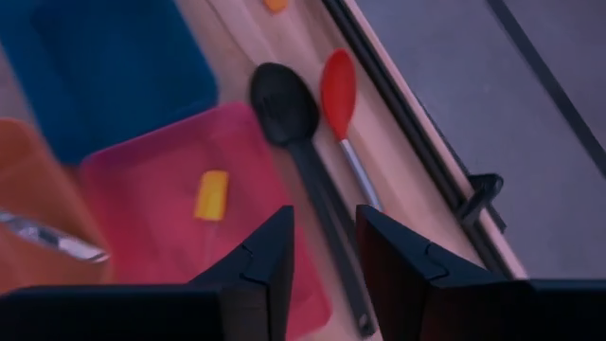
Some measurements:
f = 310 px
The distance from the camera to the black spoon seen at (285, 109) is 389 millimetres.
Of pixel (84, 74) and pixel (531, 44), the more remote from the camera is pixel (531, 44).
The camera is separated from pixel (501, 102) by 1357 millimetres.
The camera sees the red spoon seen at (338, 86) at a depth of 383 millimetres.
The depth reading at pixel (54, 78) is 383 millimetres.
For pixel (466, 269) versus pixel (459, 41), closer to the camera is pixel (466, 269).
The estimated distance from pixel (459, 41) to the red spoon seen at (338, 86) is 1294 millimetres.
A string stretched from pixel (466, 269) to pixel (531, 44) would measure 1802 millimetres.
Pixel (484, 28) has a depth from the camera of 1404 millimetres.
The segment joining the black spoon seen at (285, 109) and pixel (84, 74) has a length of 262 millimetres.
